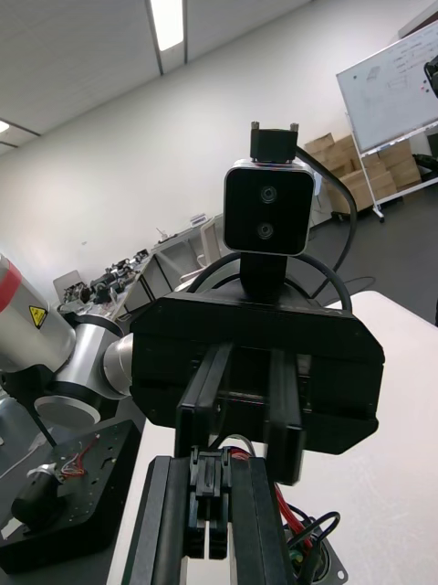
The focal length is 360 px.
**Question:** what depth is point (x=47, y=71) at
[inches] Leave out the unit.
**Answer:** 136.0

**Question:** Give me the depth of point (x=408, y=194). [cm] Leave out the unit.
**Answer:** 449.0

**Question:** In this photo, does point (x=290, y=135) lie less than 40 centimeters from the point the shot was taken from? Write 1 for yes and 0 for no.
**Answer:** 1

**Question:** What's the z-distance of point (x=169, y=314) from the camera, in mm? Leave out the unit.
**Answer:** 172

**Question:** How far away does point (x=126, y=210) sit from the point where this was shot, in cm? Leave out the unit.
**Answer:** 482.4

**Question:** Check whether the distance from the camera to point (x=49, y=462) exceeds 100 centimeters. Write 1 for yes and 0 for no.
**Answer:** 1

